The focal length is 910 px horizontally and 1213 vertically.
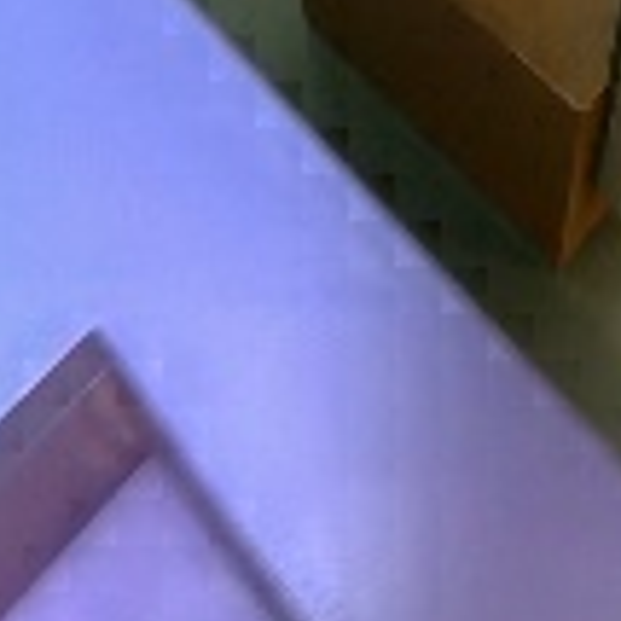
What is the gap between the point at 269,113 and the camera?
0.287 feet

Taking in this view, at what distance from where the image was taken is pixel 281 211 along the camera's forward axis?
8.3cm

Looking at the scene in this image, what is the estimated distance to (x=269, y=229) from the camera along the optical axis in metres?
0.082

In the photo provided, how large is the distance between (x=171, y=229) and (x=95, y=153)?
0.011 metres

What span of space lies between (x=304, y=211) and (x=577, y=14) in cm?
6.7

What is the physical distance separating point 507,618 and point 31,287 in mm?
46

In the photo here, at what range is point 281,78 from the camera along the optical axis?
16.1cm

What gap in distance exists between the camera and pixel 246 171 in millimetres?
85

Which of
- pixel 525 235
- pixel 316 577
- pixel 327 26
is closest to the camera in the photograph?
pixel 316 577

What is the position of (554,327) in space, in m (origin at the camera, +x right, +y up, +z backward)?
(0.037, -0.002, -0.135)

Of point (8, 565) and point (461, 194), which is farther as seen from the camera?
point (461, 194)

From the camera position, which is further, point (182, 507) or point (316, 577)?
point (182, 507)

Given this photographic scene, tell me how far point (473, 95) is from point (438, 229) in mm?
17

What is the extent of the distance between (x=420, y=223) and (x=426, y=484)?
0.254 ft

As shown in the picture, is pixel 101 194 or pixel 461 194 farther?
pixel 461 194

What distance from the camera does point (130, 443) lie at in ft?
0.308

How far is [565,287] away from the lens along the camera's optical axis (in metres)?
0.138

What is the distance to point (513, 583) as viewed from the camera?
6.8cm

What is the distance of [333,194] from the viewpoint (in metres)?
0.083

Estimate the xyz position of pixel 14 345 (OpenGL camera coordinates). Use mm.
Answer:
(-25, -2, -82)

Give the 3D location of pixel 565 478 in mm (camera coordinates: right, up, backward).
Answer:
(20, -10, -70)

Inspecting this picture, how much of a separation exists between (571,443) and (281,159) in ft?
0.108

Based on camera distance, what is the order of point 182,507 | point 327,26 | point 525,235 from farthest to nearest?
point 327,26, point 525,235, point 182,507
